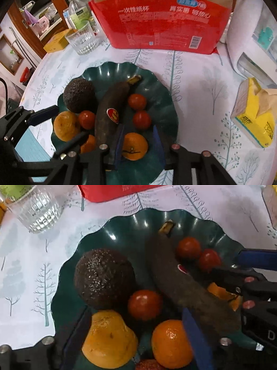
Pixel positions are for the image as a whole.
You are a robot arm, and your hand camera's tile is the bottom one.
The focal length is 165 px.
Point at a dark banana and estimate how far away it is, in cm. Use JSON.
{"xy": [179, 278], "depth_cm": 14.3}
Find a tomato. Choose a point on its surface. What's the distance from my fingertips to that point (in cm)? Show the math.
Where the fingertips would meet: at (134, 309), depth ~ 13.1 cm
Tomato: at (144, 305), depth ~ 14.4 cm
Forward = object depth - fingertip depth = 14.4 - 13.1 = 1.3 cm
Right of the fingertips ~ 0.9 cm
Down from the fingertips ~ -0.1 cm
Total distance = sqrt(forward**2 + right**2 + down**2) = sqrt(1.3**2 + 0.9**2 + (-0.1)**2) = 1.6 cm
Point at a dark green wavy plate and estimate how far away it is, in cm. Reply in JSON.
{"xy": [125, 230], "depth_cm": 20.9}
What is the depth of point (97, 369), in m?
0.142
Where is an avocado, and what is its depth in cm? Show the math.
Position in the image: (104, 278)
Edges: (96, 248), (112, 309)
Size in the image = sqrt((112 - 96)**2 + (309 - 248)**2) = 63 px
Physical size ~ 5.7 cm
Distance = focal length * physical size / size in the image = 165 * 5.7 / 63 = 14.9 cm
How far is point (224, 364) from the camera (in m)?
0.058
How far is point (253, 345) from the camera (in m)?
0.124
